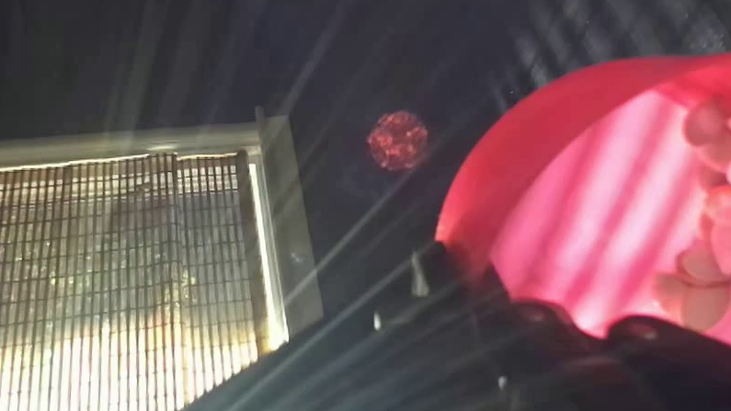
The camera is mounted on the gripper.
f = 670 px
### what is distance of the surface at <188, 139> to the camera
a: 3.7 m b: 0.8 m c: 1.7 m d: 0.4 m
c: 1.7 m

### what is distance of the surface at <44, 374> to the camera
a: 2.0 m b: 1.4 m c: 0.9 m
b: 1.4 m

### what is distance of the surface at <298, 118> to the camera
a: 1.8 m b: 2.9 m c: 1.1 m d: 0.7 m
a: 1.8 m

